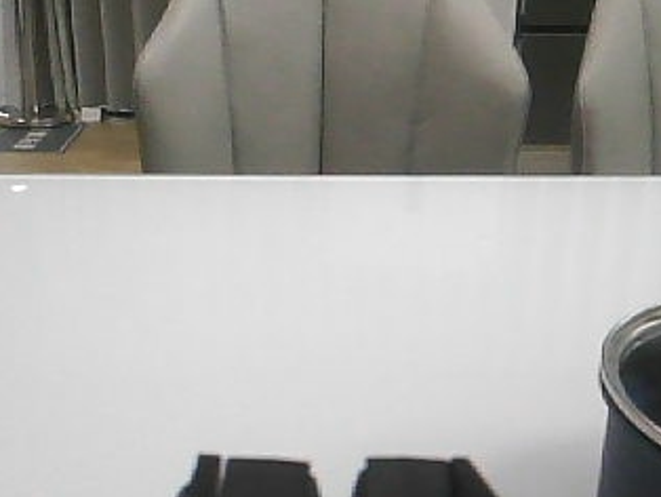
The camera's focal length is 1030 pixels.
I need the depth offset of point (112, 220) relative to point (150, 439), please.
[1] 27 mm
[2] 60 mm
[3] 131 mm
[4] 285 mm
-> [4]
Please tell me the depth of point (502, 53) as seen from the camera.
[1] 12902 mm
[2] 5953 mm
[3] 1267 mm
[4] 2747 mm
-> [3]
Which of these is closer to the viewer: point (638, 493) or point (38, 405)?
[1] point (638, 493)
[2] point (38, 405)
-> [1]
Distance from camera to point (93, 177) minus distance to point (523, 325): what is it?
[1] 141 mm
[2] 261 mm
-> [2]
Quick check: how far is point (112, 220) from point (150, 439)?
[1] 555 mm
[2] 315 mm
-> [2]
